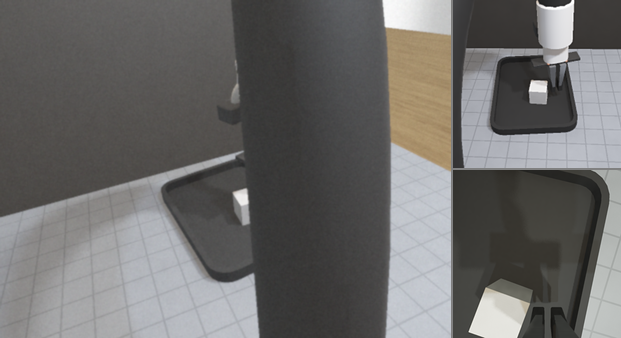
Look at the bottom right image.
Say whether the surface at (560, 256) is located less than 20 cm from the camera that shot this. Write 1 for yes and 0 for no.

1

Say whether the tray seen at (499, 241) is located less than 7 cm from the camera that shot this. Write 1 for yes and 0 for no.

0

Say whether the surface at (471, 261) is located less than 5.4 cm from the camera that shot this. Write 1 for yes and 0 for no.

0

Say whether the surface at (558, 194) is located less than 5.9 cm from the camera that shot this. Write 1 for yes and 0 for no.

0

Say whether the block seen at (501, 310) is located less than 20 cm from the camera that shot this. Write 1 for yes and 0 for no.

1

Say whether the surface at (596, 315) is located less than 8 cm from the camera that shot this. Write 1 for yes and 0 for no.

0

